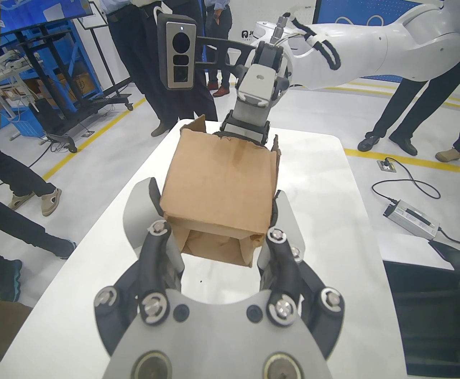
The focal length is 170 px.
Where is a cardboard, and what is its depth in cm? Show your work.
Pixel: (219, 188)
Edges: (166, 176), (271, 205)
Size in the image = √((271 - 166)² + (205 - 176)²) = 109 px
Physical size ≈ 7.1 cm
Distance = focal length · physical size / size in the image = 170 · 7.1 / 109 = 11.1 cm
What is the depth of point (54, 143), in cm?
185.6
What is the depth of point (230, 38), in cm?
242.3
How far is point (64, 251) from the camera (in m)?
0.94
